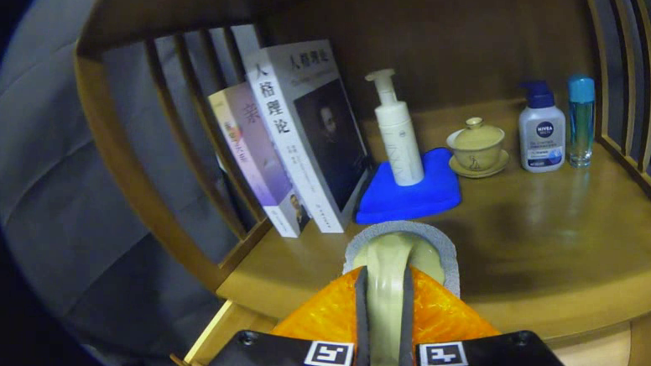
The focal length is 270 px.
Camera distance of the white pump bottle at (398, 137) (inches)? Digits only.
13.6
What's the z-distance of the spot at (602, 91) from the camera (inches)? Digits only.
8.6
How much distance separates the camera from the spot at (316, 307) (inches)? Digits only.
4.1
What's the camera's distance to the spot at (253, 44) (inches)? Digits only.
17.3
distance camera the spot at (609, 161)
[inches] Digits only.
9.0
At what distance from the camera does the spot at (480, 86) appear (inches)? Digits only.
13.5
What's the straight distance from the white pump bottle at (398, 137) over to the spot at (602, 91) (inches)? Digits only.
12.9
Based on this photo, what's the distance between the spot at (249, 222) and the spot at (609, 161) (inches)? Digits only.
22.1
